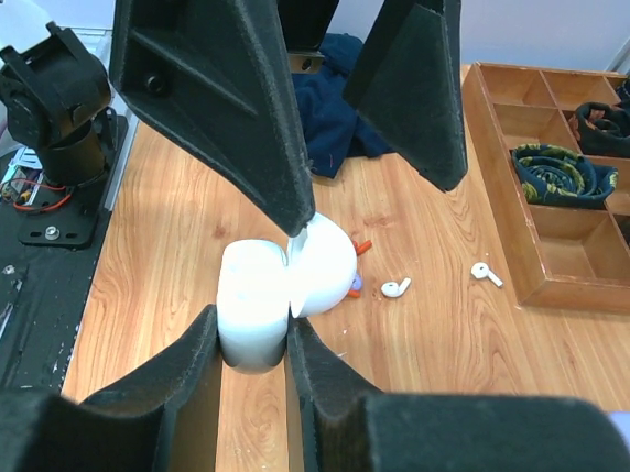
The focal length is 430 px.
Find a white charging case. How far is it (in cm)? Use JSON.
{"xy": [267, 283], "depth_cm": 11.9}
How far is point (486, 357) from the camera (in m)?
0.381
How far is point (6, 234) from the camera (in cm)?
42.4
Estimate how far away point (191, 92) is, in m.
0.140
